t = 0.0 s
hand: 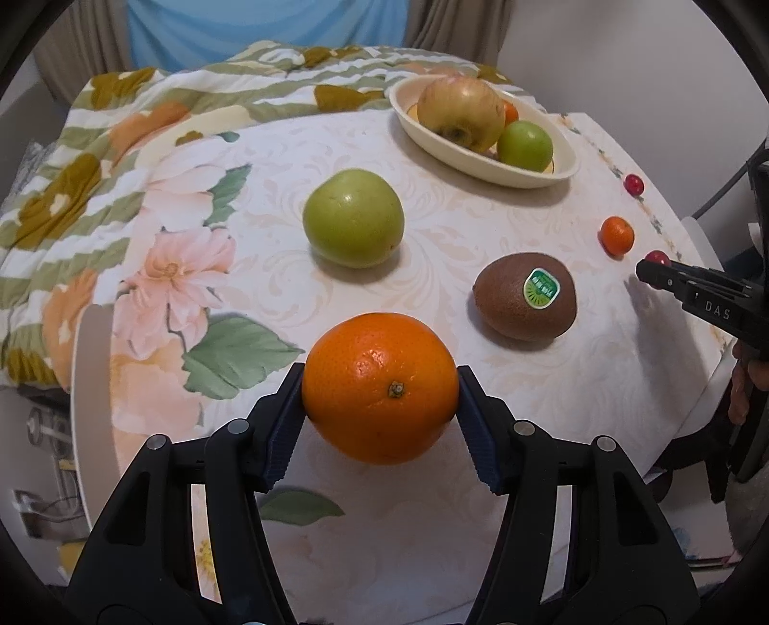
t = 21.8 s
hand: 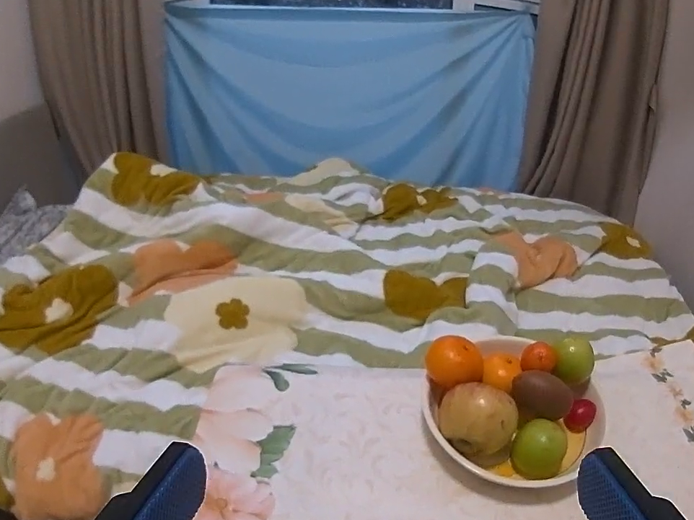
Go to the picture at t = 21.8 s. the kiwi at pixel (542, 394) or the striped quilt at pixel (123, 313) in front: the kiwi
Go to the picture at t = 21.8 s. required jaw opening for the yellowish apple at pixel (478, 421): 0.07 metres
